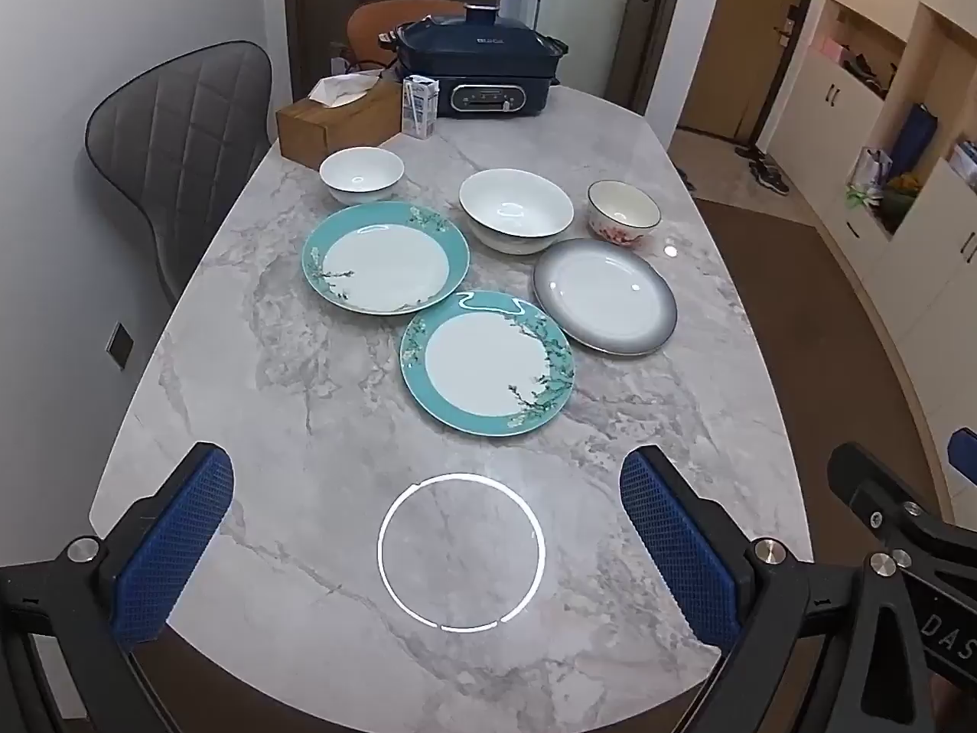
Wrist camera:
- how far is it the small white bowl seen at 362,175 to the dark blue electric cooker seen at 479,63
(Unit: inches)
- Around 13.3 in, point to point.
- Depth-wise, which is further back, the marble table seen at 303,407 or the small carton seen at 419,106?
- The small carton is farther.
- Pick the nearer of the flowered bowl seen at 622,213 and the grey chair seen at 188,147.
- The flowered bowl.
- For a 9 in opening, is the large white bowl seen at 515,210 narrow enough? Answer yes or no.
- yes
